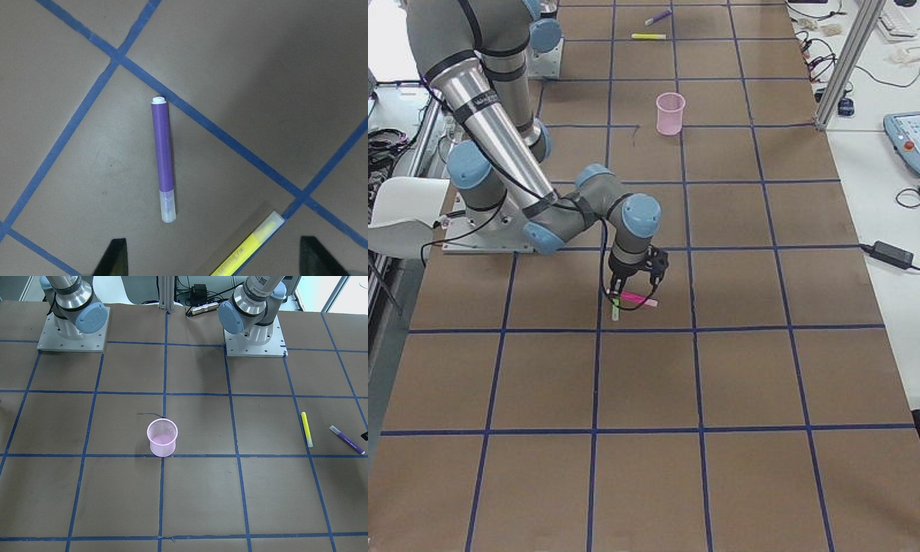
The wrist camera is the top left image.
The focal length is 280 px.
The distance between the camera and the pen at (162, 159) comes out to 0.293 meters.
The surface at (13, 173) appears at a camera distance of 0.314 meters.
From where the picture was taken, the surface at (288, 225) is about 0.313 meters away.
